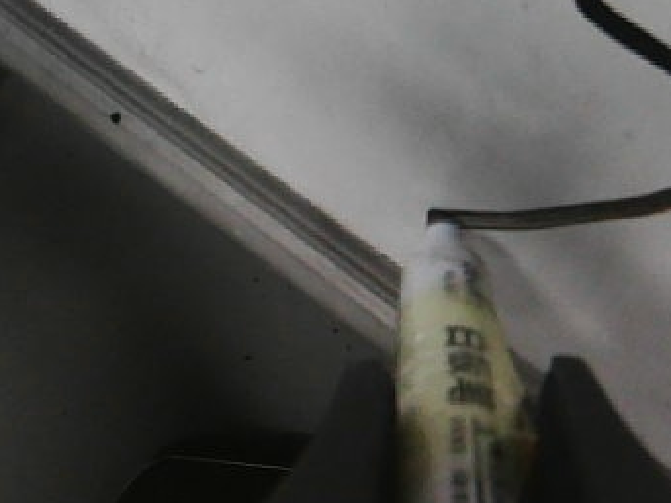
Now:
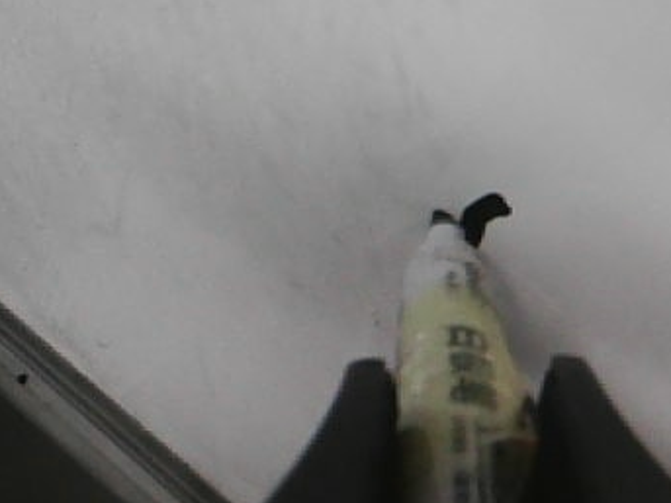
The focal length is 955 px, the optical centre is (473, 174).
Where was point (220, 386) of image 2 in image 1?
[336, 107]
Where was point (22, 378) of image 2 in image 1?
[115, 117]
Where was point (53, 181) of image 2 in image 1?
out of view
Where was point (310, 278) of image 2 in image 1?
out of view
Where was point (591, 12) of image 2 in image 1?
out of view
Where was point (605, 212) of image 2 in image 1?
out of view
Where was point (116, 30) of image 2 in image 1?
out of view
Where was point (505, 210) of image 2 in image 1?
out of view
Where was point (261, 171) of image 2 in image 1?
out of view
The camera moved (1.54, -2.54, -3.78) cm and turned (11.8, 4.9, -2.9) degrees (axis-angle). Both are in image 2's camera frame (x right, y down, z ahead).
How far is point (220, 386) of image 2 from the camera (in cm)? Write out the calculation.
Match in image 1: (336, 107)
Lens distortion: small
Corrected for the turn = (336, 107) rotated by (-11.8, -4.9, 2.9) degrees = (249, 296)
Shift in y = 296 - 386 = -90 px
Pixels from centre = 296 - 174 = 122 px
Depth = (focal length × move down - pixels from centre × move ahead) / shift = (955 × (-2.54) - 122 × (-3.78)) / (-90) = (-2425.7 - (-461.16)) / (-90) = -1964.54 / (-90) = 21.8 cm
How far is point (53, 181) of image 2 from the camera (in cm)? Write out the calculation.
Match in image 1: out of view, so can't triangulate
Depth ≈ 23.2 cm
